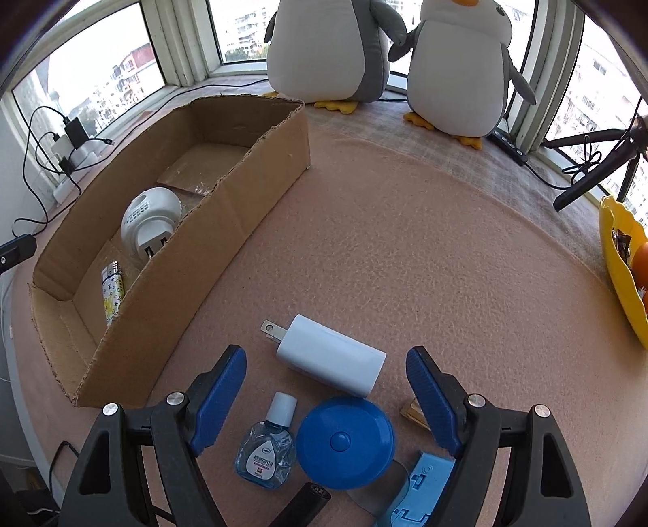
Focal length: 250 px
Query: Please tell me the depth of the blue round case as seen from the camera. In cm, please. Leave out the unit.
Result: 10.0
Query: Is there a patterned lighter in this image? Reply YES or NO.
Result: YES.
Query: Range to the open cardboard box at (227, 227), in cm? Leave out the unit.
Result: 14.3
